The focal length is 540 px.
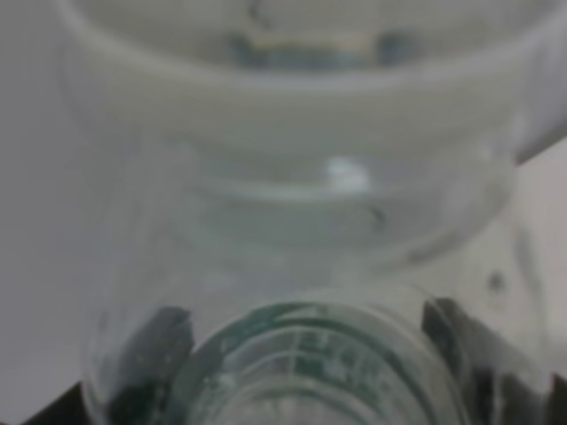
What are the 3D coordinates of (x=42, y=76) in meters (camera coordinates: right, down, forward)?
(-0.131, -0.072, 0.297)

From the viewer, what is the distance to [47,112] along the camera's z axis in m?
0.31

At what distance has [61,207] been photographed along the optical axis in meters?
0.35

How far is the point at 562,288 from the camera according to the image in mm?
303

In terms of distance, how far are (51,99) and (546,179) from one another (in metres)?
0.30

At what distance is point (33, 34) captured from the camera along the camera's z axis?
28.2cm

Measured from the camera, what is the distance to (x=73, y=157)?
0.33 metres

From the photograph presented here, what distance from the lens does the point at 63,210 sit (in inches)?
14.00

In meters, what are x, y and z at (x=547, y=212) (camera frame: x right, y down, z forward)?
(0.163, 0.002, 0.334)

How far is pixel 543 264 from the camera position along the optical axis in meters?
0.32

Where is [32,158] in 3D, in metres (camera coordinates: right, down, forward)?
(-0.151, -0.030, 0.328)

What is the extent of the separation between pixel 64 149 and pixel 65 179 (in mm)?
23

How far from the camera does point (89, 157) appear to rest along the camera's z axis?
1.091 ft

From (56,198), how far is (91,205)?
0.86 inches

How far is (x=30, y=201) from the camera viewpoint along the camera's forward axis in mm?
348
